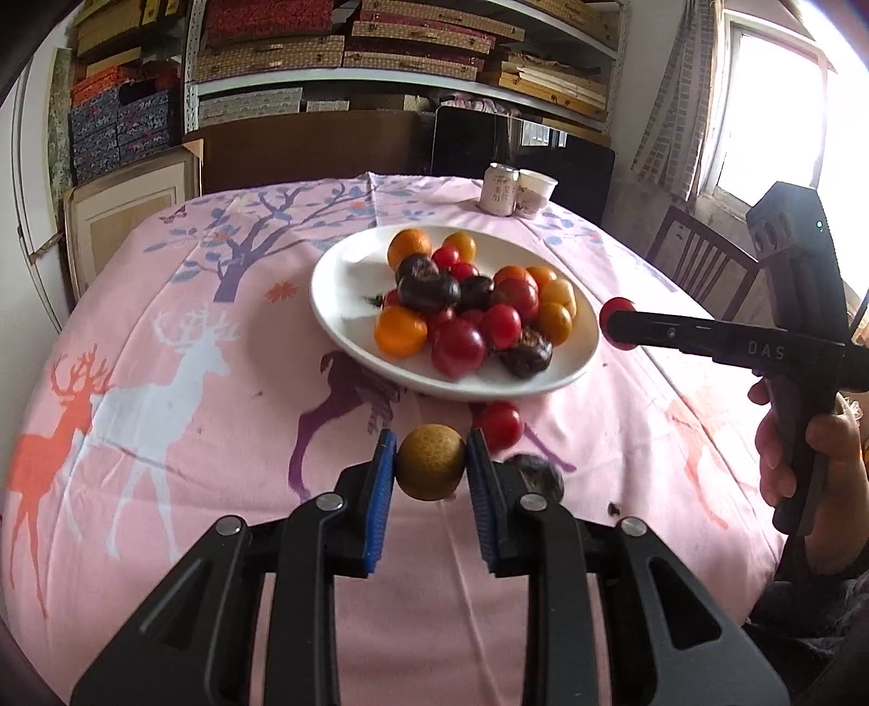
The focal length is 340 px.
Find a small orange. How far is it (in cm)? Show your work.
Pixel: (408, 241)
Edge pixels: (387, 255), (428, 237)
Span in the image = √((428 − 387)² + (255 − 237)²) = 45 px
True span ≈ 4.3 cm
Depth = focal length × true span / span in the image = 340 × 4.3 / 45 = 32.5 cm
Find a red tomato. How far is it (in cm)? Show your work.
Pixel: (499, 422)
Edge pixels: (488, 404), (512, 446)
Span in the image = √((512 − 488)² + (446 − 404)²) = 48 px
True span ≈ 3.0 cm
Depth = focal length × true span / span in the image = 340 × 3.0 / 48 = 21.2 cm
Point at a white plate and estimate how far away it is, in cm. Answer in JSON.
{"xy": [354, 270], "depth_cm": 30.6}
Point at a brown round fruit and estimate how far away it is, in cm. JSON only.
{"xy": [429, 461], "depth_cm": 11.0}
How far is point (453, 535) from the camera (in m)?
0.160
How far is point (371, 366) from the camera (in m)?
0.201
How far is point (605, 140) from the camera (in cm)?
129.5
